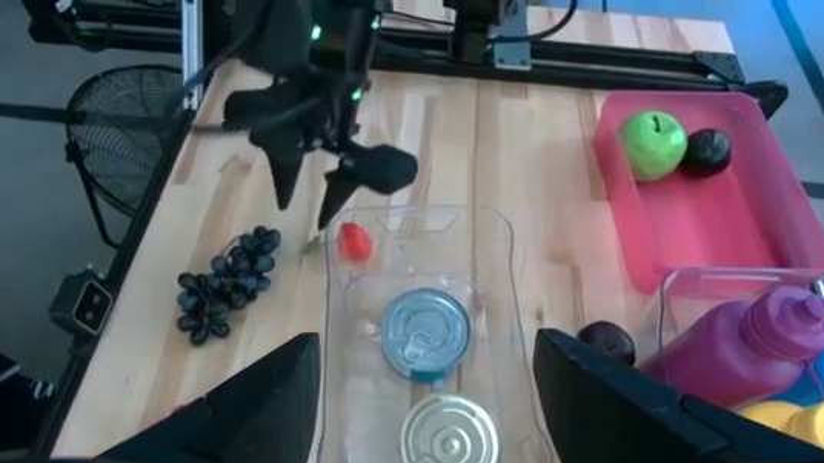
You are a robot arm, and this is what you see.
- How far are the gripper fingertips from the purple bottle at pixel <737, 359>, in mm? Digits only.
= 346
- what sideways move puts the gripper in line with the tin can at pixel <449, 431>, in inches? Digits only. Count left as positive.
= -1.5
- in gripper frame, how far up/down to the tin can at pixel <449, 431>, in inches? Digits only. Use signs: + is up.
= -8.5
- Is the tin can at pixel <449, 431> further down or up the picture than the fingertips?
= down
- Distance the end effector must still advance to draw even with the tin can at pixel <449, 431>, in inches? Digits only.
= 9.9
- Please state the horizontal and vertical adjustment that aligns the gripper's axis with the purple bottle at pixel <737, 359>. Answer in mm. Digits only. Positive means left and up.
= (-238, -127)
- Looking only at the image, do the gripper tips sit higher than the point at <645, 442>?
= yes
